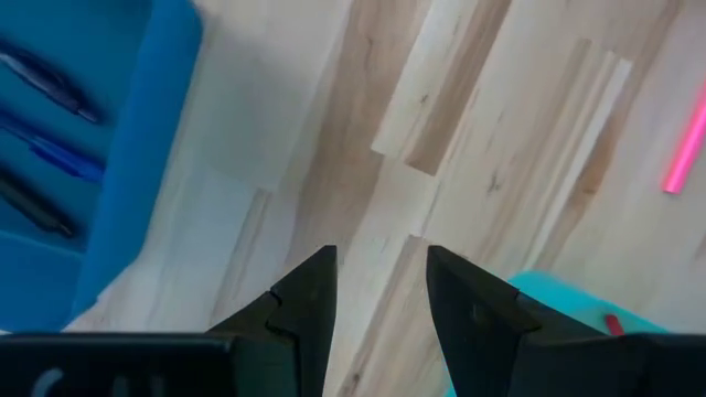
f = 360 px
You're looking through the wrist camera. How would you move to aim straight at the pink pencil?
Right by 20.9 centimeters, up by 0.4 centimeters.

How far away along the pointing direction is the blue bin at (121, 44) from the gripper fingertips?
12.6 centimeters.

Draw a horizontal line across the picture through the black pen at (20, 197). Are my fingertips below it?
Yes.

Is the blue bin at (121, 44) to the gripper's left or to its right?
Left.

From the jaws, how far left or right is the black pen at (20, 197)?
Left by 20.7 centimeters.

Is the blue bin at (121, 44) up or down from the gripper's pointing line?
Up.

